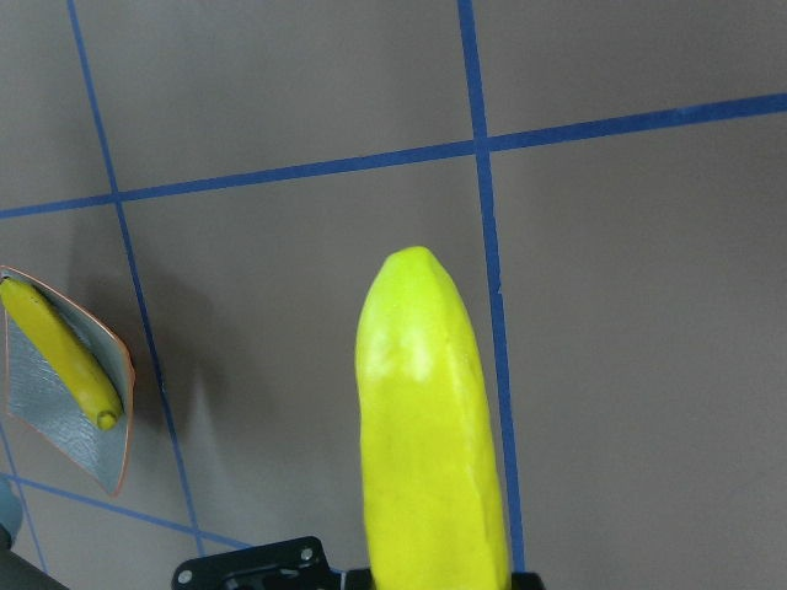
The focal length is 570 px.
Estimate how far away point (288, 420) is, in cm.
55.1
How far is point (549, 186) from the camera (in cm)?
37.5
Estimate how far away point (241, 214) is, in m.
0.512
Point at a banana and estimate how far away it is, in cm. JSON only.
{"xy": [433, 503], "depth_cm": 13.5}
